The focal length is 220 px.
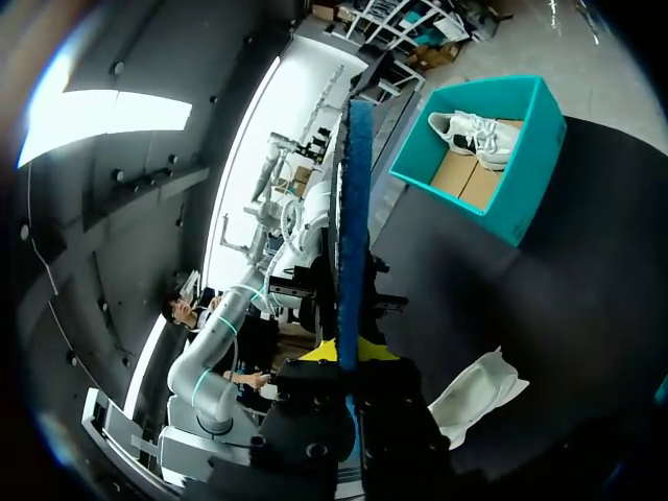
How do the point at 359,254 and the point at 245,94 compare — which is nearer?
the point at 359,254

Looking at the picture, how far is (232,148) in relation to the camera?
362.1 centimetres

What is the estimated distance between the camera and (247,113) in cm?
335.8

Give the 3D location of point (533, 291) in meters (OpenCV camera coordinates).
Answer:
(0.301, 0.057, 0.264)

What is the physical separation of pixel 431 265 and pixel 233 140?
15.246 ft

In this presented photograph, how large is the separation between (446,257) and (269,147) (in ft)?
4.49

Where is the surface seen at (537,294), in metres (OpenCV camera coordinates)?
(0.303, 0.062, 0.257)

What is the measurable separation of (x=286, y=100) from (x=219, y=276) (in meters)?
4.47

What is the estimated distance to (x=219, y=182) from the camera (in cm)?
389.1

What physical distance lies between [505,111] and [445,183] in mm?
274

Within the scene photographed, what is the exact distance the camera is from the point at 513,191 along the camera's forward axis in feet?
0.82

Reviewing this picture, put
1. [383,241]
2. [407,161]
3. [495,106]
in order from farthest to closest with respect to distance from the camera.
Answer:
[383,241] > [407,161] > [495,106]

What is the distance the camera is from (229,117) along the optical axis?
128.59 inches

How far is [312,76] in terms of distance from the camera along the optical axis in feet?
10.77

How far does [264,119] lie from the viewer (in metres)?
3.57

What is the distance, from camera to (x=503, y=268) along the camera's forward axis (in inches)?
13.14

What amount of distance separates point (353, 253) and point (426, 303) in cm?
48.6

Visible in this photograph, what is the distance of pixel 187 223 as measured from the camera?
4063 mm

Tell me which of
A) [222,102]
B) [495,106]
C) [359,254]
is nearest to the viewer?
[359,254]

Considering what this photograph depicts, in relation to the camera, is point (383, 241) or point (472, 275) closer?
point (472, 275)

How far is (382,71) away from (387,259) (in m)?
3.11

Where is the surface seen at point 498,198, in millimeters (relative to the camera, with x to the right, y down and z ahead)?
(207, -81, 249)
